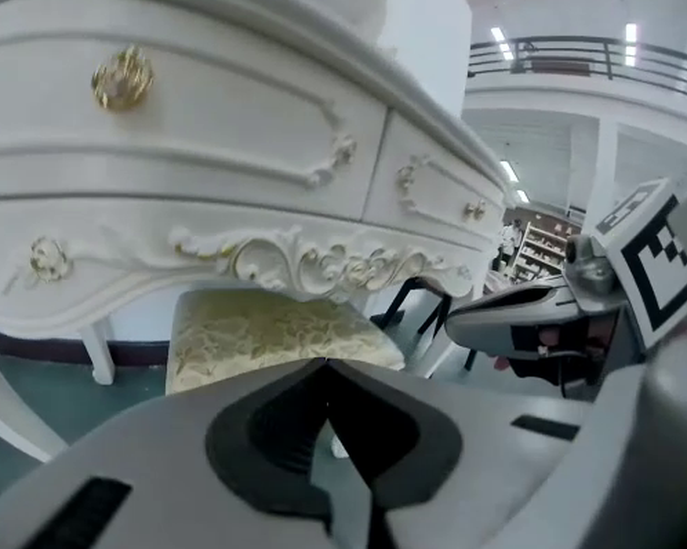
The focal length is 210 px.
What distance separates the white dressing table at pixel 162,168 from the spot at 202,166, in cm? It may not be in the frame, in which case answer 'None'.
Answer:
~2.6 cm
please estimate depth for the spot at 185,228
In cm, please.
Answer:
~11.7 cm
